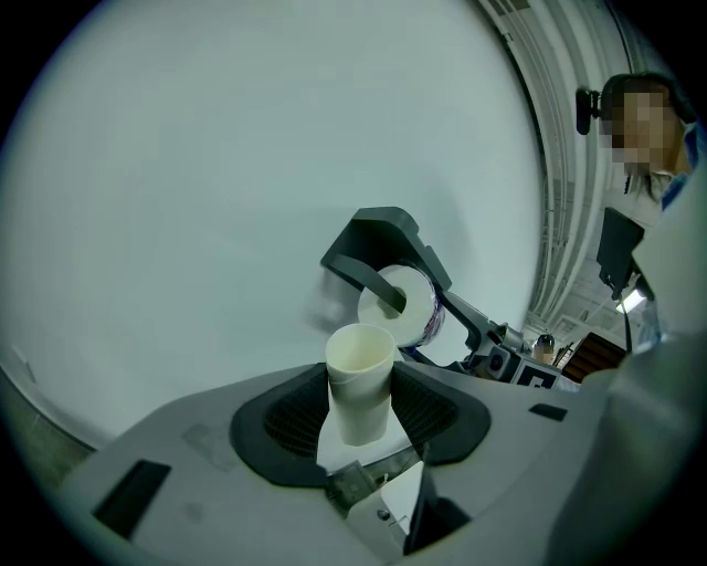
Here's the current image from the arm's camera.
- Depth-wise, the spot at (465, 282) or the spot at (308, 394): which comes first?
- The spot at (308, 394) is the nearer one.
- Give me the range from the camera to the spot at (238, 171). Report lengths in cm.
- Roughly 14.5 centimeters from the viewpoint.
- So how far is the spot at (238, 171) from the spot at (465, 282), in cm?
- ~57.5 centimeters
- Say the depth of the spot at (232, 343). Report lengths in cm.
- The spot at (232, 343) sits about 20.3 centimeters away.
